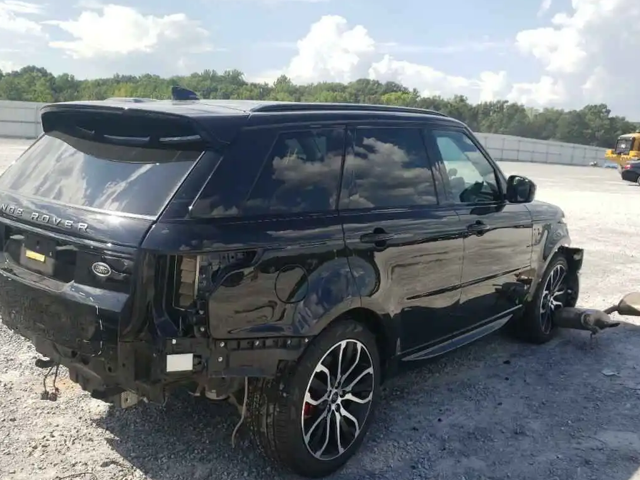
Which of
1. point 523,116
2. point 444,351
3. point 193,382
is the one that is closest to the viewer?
point 193,382

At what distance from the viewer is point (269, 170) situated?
3.18 meters

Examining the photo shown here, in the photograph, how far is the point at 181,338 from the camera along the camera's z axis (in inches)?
109

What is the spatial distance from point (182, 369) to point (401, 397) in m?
2.16

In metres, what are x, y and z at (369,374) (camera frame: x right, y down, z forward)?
(0.28, 0.77, 3.64)

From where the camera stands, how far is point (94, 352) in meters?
2.84

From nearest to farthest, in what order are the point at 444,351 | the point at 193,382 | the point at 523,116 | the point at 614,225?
the point at 193,382 < the point at 444,351 < the point at 614,225 < the point at 523,116

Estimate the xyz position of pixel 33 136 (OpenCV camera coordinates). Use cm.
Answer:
(-1594, -576, 3507)

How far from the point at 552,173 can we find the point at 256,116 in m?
34.2

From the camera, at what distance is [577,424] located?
4248 mm

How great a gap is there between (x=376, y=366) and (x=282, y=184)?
1230 millimetres

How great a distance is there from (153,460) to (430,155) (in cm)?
255

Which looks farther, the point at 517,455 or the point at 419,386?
the point at 419,386

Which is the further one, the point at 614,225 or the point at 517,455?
the point at 614,225

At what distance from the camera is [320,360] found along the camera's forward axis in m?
3.26

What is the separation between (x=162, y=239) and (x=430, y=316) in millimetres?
2031

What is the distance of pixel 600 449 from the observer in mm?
3924

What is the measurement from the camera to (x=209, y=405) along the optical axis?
409cm

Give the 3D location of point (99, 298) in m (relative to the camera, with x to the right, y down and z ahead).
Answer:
(-0.98, 0.26, 2.79)

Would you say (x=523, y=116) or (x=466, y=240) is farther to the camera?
(x=523, y=116)

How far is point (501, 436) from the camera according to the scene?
13.2ft

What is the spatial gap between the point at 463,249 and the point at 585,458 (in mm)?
1476

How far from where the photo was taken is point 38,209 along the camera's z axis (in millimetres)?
3199
